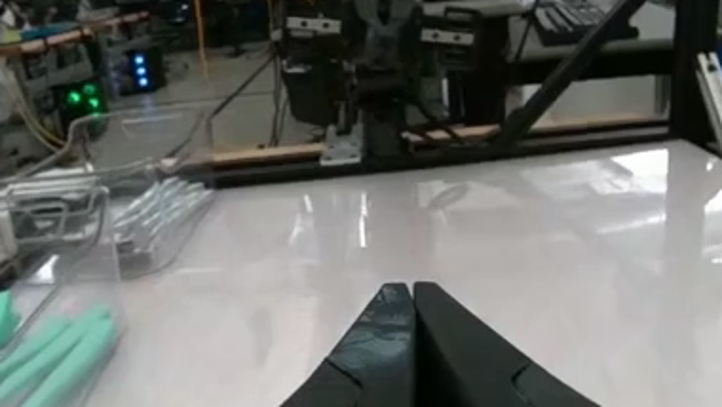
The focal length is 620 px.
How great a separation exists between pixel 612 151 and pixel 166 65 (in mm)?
3751

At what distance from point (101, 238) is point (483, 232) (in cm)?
36.8

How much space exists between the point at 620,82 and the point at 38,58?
11.527 ft

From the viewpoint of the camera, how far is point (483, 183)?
685mm

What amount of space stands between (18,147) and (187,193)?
3.291 meters

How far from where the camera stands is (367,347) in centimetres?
7.9

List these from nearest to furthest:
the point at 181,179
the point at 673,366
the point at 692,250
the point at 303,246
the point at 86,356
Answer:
1. the point at 673,366
2. the point at 86,356
3. the point at 692,250
4. the point at 303,246
5. the point at 181,179

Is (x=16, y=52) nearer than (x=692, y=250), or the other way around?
(x=692, y=250)

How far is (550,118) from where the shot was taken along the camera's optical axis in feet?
2.650

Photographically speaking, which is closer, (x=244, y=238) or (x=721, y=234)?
(x=721, y=234)

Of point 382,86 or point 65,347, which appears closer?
point 65,347

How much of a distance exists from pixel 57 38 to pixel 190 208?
3316 mm

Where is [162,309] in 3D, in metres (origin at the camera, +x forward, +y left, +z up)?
(0.499, 0.163, -0.087)

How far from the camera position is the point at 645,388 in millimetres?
355

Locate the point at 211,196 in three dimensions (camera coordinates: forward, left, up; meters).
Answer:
(0.728, 0.178, 0.007)

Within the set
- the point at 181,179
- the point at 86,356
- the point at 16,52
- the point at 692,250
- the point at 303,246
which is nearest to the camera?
the point at 86,356

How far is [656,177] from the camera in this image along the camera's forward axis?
64.7 cm

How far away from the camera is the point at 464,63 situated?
588 mm

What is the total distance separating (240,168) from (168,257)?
22.9 cm

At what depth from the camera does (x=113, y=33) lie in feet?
12.862

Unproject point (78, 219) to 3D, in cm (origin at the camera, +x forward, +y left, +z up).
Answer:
(61.1, 28.4, -1.7)

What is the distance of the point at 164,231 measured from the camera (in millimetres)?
626

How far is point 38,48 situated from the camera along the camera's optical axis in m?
3.336
